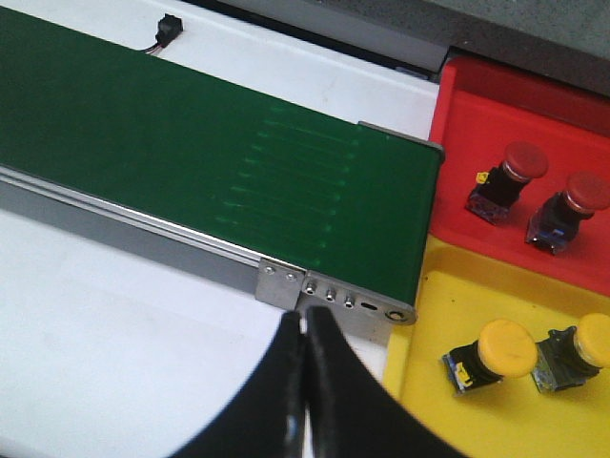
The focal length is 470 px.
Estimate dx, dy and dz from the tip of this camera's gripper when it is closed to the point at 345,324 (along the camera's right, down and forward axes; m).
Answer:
(0.032, 0.054, 0.260)

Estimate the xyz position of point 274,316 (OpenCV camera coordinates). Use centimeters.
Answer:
(-2.2, 7.8, 37.3)

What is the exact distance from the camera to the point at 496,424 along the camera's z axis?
346mm

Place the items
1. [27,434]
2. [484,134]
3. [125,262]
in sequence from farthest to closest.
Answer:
[484,134], [125,262], [27,434]

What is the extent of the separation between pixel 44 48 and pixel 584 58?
19.70 inches

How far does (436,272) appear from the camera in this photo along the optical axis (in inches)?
16.12

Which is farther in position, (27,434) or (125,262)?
(125,262)

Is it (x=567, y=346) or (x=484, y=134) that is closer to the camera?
(x=567, y=346)

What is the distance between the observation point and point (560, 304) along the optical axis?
39.8cm

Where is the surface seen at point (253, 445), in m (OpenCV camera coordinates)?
(-0.007, 0.031, 0.064)

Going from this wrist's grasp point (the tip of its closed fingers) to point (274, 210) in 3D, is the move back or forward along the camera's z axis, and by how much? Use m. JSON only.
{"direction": "forward", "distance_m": 0.227}

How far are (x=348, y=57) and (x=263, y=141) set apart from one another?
235 mm

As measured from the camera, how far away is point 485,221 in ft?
1.460

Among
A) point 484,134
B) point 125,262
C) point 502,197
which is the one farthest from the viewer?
point 484,134

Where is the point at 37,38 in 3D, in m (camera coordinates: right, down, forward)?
(-0.229, -0.155, 0.409)

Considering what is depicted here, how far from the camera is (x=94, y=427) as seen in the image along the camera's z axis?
12.40 inches

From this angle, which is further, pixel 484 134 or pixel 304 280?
pixel 484 134

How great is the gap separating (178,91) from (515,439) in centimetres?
37.3

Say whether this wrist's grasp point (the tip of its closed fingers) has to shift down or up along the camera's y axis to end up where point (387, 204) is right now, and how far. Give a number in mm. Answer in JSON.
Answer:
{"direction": "up", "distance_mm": 42}

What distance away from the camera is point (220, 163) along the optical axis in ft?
1.181

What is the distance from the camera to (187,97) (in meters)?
0.392

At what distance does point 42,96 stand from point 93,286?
0.510 ft

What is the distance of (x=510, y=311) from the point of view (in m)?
0.398

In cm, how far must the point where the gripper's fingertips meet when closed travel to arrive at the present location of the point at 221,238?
21.8

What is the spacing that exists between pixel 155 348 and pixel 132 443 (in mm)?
63

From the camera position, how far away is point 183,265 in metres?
0.387

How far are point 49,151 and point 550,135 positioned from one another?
1.619 feet
